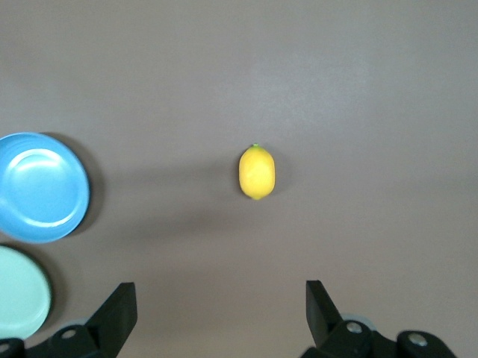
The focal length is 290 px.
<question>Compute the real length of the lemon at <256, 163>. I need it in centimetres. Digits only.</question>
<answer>9.0</answer>
